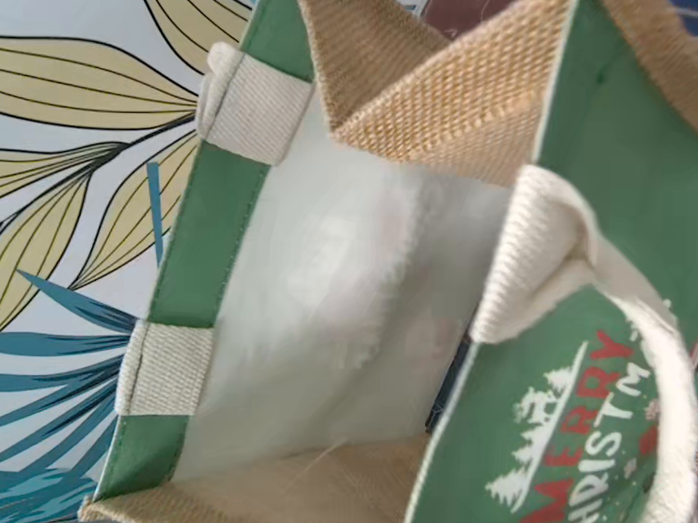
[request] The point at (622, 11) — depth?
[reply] 118 millimeters.
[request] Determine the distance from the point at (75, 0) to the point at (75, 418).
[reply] 396 millimeters.
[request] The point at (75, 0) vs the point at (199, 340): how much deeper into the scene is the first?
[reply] 162 millimeters.
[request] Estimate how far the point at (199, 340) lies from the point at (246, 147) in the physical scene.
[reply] 86 millimeters.
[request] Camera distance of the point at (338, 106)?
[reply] 178 millimeters.
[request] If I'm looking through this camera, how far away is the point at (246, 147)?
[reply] 239 millimeters.
